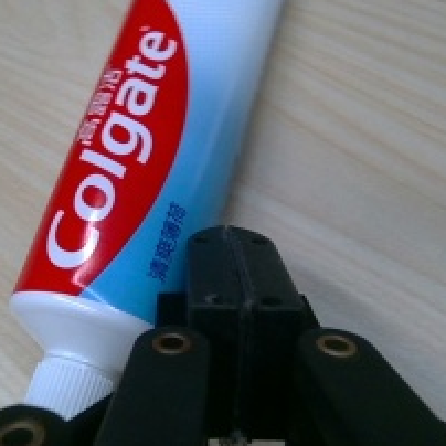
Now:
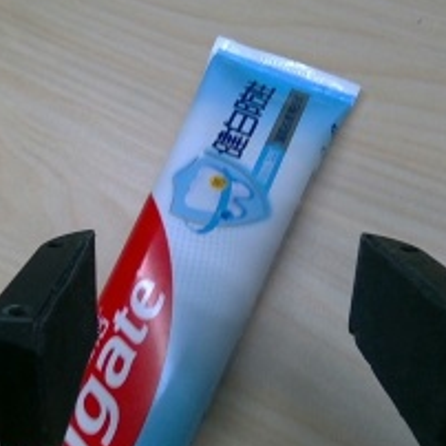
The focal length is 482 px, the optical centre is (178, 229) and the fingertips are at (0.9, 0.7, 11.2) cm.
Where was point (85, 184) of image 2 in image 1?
out of view
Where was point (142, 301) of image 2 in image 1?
[153, 47]
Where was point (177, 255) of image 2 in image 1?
[180, 10]
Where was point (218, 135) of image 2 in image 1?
out of view
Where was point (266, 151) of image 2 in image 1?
out of view
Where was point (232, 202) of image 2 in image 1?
out of view
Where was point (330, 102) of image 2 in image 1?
out of view
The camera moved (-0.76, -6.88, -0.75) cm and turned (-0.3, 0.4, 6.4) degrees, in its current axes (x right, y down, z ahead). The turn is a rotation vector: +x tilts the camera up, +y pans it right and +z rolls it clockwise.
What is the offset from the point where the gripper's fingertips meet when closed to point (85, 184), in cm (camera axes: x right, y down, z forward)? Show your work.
Same point in image 1: out of view, so can't triangulate
Depth ≈ 18.9 cm
Right of the camera = (x − centre x) × depth / focal length = (85 − 178) × 18.9 / 482 = -3.6 cm
Down from the camera = (y − centre y) × depth / focal length = (184 − 229) × 18.9 / 482 = -1.8 cm
From the fingertips = (right, down, depth) − fingertips = (-3.6, -1.8, 18.9) − (0.9, 0.7, 11.2) = (-4.5, -2.5, 7.7) cm
If I closed now, would that point be between the fingertips? no
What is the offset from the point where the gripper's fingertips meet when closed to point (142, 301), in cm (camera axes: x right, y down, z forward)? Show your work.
Same point in image 1: (153, 47)
Lens distortion: small
Without the rotation = (153, 47) rotated by (0.3, -0.4, -6.4) degrees = (129, 48)
Disparity in y = 48 − 301 = -253 px
Pixels from centre = 48 − 229 = -181 px
Depth = (focal length × move down − pixels from centre × move ahead) / disparity = (482 × (-6.88) − (-181) × (-0.75)) / (-253) = (-3316.16 − 135.75) / (-253) = -3451.91 / (-253) = 13.6 cm
Right of the camera = (x − centre x) × depth / focal length = (142 − 178) × 13.6 / 482 = -1.0 cm
Down from the camera = (y − centre y) × depth / focal length = (301 − 229) × 13.6 / 482 = 2.0 cm
From the fingertips = (right, down, depth) − fingertips = (-1.0, 2.0, 13.6) − (0.9, 0.7, 11.2) = (-1.9, 1.3, 2.4) cm
If I closed now, would that point be between the fingertips? no
